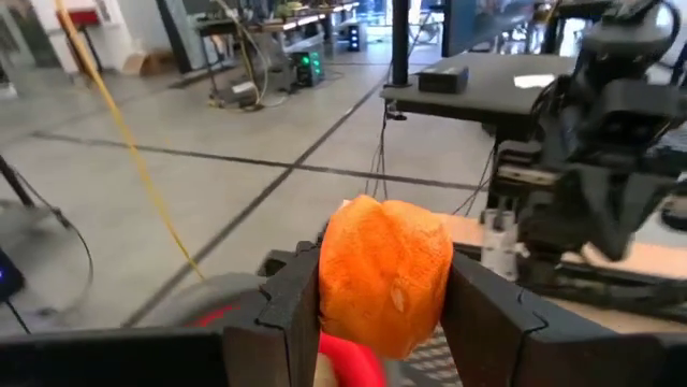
Width-wise, the orange fruit seen at (385,273) comes in at 1.3 in.
